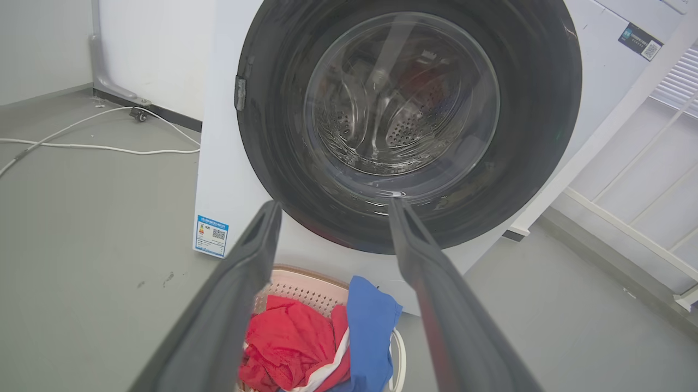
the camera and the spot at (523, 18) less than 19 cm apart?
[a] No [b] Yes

[a] No

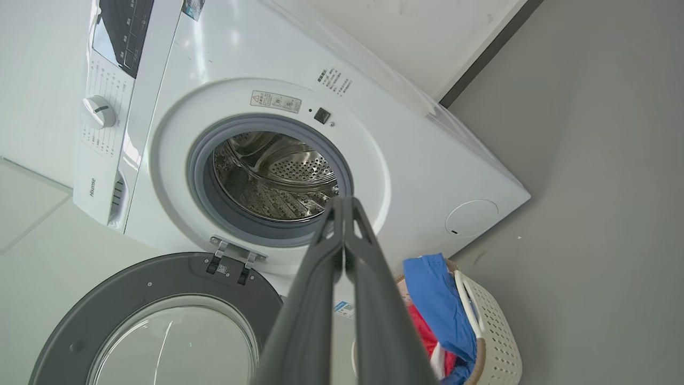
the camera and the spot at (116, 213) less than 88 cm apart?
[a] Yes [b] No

[a] Yes

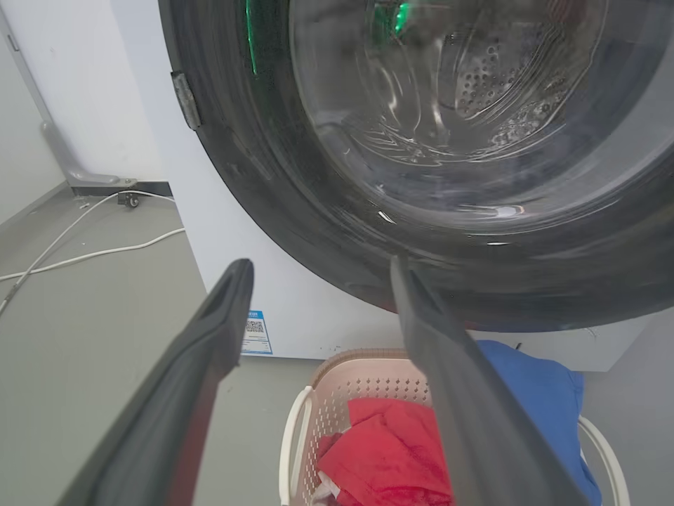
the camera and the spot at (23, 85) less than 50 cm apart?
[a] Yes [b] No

[b] No

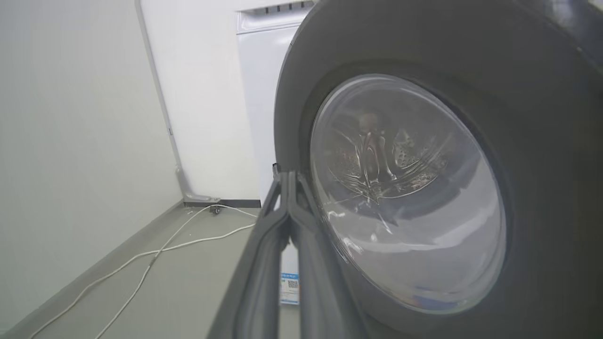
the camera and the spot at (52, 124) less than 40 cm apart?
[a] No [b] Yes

[a] No

